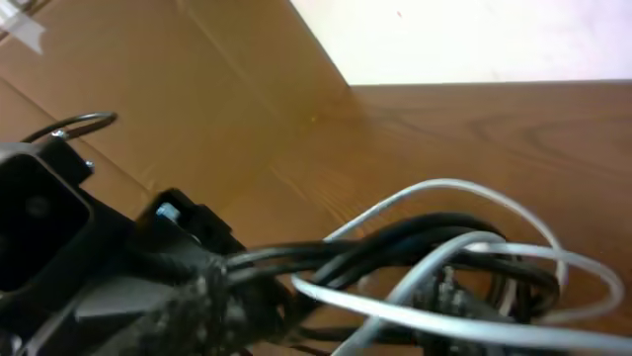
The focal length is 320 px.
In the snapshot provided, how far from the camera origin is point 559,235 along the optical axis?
31.5 centimetres

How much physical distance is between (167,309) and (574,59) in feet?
1.778

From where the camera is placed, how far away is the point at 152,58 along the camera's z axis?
74.7 centimetres

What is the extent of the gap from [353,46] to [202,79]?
38.3 cm

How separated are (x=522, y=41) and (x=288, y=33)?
1.906ft

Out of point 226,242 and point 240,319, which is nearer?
point 240,319

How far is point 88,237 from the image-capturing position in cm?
14.0

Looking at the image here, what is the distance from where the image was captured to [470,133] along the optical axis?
494 mm

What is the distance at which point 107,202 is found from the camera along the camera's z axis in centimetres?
78.0

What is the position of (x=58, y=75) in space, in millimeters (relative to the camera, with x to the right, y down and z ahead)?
(-548, -217, 684)

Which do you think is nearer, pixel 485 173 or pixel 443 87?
pixel 485 173

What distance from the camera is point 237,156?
0.885m

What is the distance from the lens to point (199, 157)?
84.4 centimetres

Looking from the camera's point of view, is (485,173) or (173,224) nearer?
(173,224)

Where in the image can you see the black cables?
(396,242)

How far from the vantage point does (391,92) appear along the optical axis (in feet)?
2.496

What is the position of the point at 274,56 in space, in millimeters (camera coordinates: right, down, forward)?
(-105, -321, 859)
